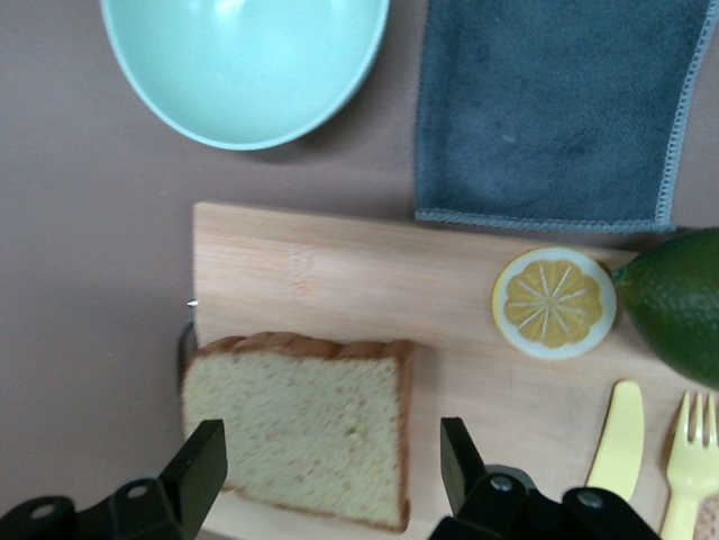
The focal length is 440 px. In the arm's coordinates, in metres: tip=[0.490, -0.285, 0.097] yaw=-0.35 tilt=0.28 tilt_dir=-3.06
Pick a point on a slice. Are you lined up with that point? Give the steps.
Slice: pixel (299, 428)
Spot straight below the gripper: (376, 350)
Offset right in the picture ≈ -0.046 m
Offset up in the picture ≈ -0.053 m
Picture right, in the arm's axes = (cos(yaw), sin(yaw)) = (cos(-0.35), sin(-0.35)) = (0.939, -0.343)
Picture up, in the arm's axes = (-sin(yaw), cos(yaw)) = (0.343, 0.939)
Move = offset right · picture right + offset up · picture up = -0.046 · (0.939, -0.343) + (-0.053) · (0.343, 0.939) = (-0.061, -0.034) m
New position = tip + move = (0.490, -0.285) + (-0.061, -0.034) = (0.429, -0.319) m
Distance to move = √((-0.061)² + (-0.034)²) = 0.070 m
Lined up (within 0.02 m)? 0.070 ≥ 0.02, so no
